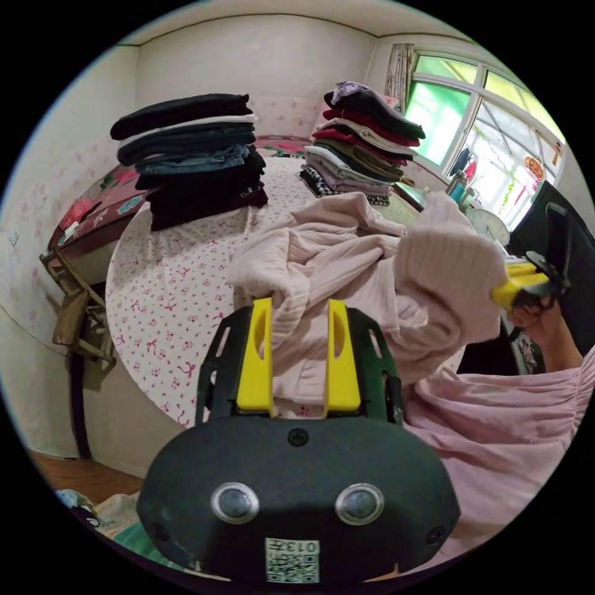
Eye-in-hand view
### Any bow-print cloth in view? (yes/no)
yes

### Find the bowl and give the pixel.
no bowl in view

